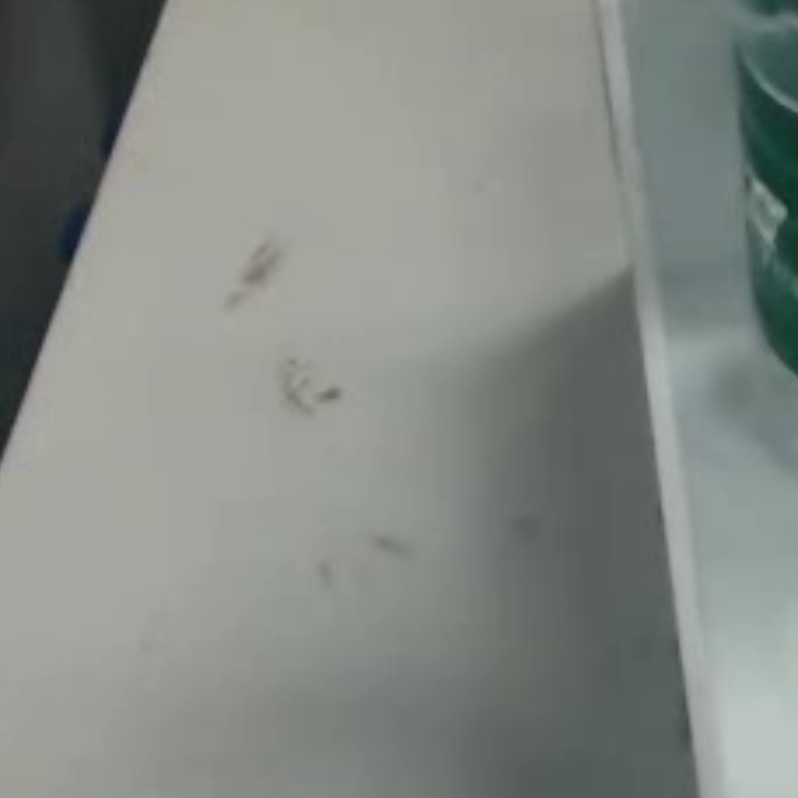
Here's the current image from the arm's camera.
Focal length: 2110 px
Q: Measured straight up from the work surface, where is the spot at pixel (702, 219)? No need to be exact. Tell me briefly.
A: Its height is 2 cm.
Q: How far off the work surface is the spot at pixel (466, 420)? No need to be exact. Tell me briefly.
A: It's 0 cm up.
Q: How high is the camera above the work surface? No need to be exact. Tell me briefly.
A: It's 32 cm up.
